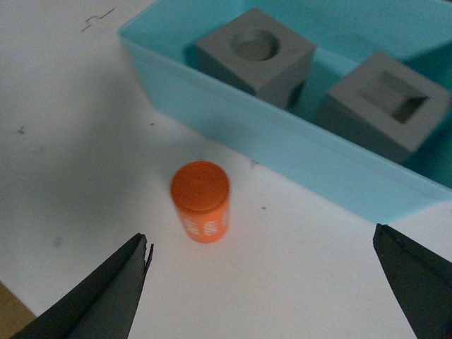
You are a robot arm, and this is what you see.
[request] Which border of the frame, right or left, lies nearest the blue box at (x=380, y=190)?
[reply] right
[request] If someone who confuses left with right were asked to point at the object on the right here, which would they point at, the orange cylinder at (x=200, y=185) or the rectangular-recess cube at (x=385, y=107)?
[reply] the orange cylinder
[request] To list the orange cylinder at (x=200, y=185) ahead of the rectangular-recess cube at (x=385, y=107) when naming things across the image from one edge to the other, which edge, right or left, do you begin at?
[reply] left
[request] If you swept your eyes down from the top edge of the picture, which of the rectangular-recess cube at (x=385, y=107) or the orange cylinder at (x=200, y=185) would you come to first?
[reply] the rectangular-recess cube
